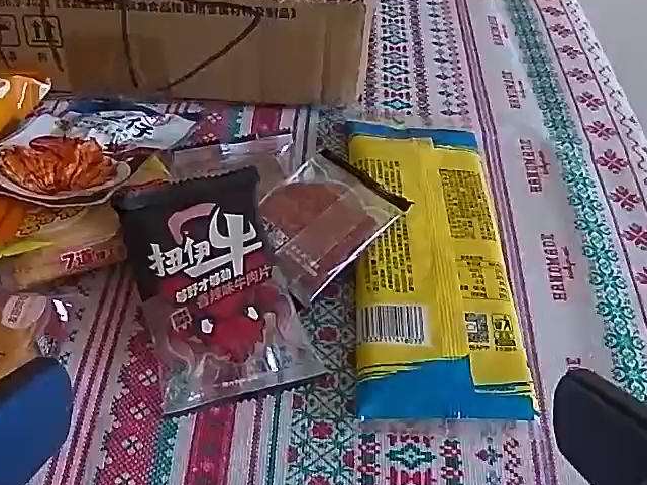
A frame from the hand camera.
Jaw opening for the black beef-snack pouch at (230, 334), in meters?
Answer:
0.049m
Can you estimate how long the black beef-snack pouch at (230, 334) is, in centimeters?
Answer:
8.5cm
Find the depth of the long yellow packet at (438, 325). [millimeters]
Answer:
278mm
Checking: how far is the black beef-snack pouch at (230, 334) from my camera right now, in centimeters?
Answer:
25.9cm
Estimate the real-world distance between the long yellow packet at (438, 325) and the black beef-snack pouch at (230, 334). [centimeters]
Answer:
7.9cm
